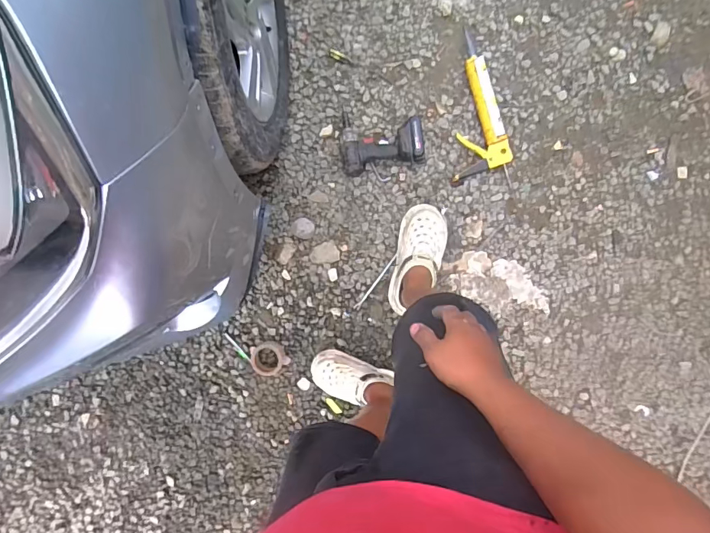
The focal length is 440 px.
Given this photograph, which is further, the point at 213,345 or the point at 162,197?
the point at 213,345

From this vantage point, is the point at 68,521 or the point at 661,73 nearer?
the point at 661,73

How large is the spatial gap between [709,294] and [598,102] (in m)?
0.596

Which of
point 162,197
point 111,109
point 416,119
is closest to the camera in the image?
point 111,109

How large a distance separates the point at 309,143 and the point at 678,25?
0.994 meters

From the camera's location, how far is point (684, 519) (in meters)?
0.310

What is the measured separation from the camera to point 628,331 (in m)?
1.267

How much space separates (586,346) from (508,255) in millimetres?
341

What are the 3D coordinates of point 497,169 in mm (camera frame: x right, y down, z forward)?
(388, -265, 1246)

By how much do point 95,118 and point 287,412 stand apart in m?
1.045

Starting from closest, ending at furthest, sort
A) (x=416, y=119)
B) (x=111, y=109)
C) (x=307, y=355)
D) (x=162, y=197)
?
(x=111, y=109) → (x=162, y=197) → (x=416, y=119) → (x=307, y=355)

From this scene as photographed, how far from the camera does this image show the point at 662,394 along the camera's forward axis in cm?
127.0

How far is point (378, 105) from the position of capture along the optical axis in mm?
1260

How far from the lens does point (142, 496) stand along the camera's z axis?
135.6cm

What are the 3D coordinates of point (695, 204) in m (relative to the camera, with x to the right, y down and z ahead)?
(0.897, -0.162, 1.221)

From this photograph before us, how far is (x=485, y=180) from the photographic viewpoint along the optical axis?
1.255m

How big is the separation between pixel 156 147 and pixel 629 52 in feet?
4.003

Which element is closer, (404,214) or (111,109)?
(111,109)

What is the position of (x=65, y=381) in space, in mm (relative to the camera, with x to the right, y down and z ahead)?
(-892, 353, 1324)

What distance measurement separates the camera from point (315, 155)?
4.189ft

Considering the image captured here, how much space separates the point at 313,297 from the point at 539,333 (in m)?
0.655

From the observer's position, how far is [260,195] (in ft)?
4.250

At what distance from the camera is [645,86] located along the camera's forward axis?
3.961 feet
